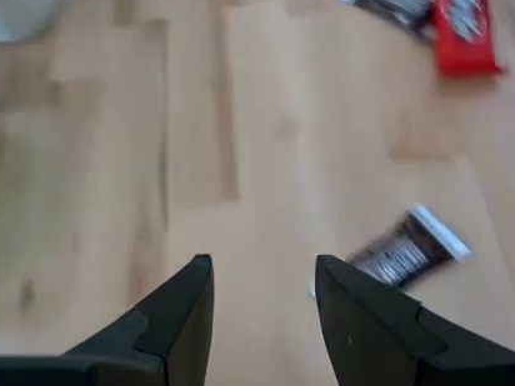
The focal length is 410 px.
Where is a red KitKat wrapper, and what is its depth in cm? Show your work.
Location: (465, 58)
Endpoints: (435, 24), (490, 23)
Span in the image = √((490 - 435)² + (24 - 23)²) = 55 px
True span ≈ 3.2 cm
Depth = focal length × true span / span in the image = 410 × 3.2 / 55 = 23.9 cm
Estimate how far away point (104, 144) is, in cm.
26.5
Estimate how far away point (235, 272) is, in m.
0.22
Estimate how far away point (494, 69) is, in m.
0.23
